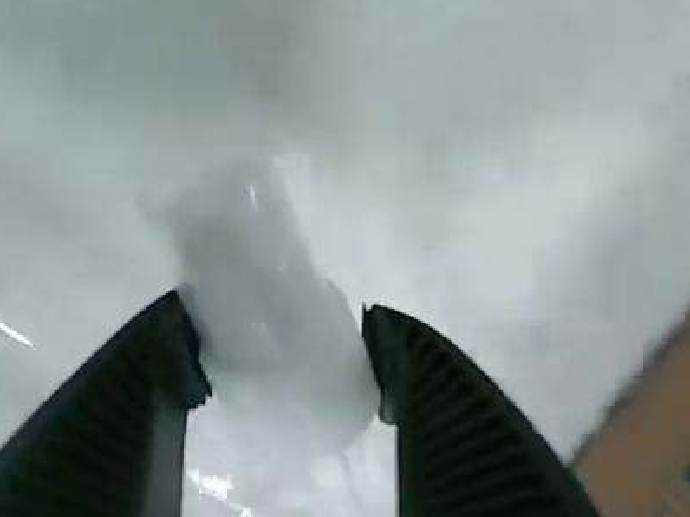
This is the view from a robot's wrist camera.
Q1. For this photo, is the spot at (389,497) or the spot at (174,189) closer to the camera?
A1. The spot at (174,189).

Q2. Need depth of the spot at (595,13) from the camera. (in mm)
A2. 142 mm.

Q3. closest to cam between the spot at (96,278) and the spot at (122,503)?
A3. The spot at (122,503).

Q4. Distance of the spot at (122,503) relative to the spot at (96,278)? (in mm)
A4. 72 mm.

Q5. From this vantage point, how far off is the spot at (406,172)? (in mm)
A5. 151 mm.

